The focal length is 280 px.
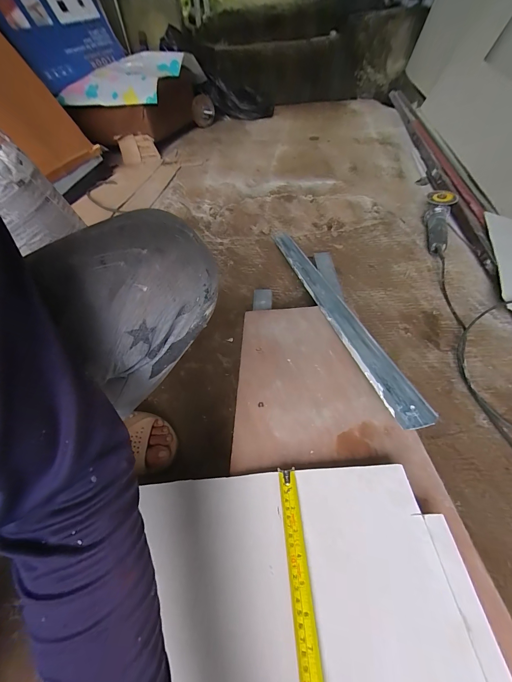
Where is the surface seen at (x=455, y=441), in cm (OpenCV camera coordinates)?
(38.1, 19.2, 54.3)

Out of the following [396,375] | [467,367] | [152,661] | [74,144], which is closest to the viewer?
[152,661]

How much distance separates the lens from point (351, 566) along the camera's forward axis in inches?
13.38

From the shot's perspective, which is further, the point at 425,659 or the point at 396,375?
the point at 396,375

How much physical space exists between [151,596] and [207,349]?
0.543 meters

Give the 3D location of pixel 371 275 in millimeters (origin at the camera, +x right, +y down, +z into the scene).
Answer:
(360, -202, 882)

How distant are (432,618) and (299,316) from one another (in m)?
0.512

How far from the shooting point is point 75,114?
5.038 ft

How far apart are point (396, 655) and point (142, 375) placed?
388 millimetres

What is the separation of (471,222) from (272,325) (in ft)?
2.874

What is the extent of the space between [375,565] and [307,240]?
37.70 inches

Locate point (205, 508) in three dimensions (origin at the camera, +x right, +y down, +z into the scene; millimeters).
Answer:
(-72, 238, 403)

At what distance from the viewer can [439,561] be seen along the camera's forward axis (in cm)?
31.9

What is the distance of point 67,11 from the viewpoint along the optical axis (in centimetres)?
164.6

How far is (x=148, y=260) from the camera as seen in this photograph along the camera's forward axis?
242 millimetres

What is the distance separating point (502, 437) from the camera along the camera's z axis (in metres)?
0.538

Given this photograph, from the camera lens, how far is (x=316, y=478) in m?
0.396

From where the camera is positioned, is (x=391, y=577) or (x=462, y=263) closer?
(x=391, y=577)

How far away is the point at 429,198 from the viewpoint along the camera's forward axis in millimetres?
1037

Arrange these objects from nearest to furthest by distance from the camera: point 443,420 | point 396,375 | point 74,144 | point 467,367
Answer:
1. point 396,375
2. point 443,420
3. point 467,367
4. point 74,144

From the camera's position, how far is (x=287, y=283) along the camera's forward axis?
0.877 meters

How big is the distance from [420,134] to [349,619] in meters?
1.883

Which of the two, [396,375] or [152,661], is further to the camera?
[396,375]
